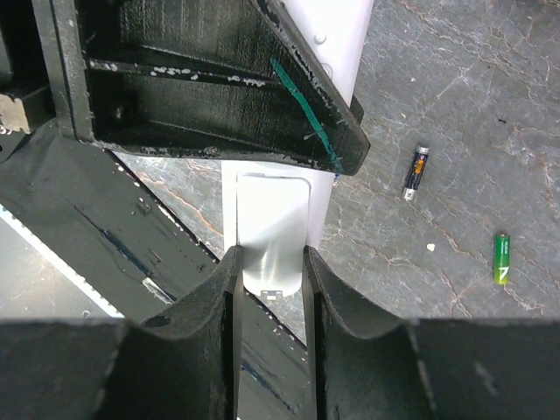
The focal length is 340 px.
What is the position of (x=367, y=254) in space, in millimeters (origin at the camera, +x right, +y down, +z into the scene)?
(78, 38, 296)

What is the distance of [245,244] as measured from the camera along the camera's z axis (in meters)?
0.14

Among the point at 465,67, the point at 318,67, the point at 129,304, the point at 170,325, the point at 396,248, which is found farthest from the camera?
the point at 129,304

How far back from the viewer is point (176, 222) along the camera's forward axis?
0.31 m

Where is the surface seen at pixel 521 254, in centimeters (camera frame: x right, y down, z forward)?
(20.3, 3.6, 28.2)

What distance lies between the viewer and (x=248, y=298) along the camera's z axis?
322 mm

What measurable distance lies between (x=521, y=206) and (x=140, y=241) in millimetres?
326

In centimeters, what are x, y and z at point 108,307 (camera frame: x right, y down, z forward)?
(-17.0, 9.7, 34.0)

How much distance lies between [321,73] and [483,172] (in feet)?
0.76

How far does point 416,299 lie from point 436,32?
8.52 inches

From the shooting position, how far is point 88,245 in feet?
1.05

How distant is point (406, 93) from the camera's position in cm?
25.5

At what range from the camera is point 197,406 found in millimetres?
62

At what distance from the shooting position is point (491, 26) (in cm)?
23.6

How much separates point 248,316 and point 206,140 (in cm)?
25.6

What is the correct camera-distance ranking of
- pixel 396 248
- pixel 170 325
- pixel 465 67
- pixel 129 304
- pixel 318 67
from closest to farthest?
pixel 170 325 → pixel 318 67 → pixel 465 67 → pixel 396 248 → pixel 129 304

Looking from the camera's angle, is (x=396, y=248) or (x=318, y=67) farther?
(x=396, y=248)

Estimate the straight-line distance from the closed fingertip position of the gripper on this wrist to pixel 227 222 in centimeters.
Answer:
2.4

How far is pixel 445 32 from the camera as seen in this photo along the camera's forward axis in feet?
0.79

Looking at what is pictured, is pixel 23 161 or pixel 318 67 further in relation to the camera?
pixel 23 161

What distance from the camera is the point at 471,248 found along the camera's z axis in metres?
0.28

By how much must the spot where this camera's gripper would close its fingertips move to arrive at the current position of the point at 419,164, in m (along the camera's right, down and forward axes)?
(0.110, -0.054, 0.111)

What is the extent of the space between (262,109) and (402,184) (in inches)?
8.10

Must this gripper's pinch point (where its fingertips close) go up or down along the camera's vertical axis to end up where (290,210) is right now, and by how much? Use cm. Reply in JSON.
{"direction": "up", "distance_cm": 1.8}

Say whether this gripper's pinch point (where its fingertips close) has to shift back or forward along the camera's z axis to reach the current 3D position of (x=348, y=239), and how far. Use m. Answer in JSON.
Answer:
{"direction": "forward", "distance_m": 0.145}

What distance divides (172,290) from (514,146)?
0.32 meters
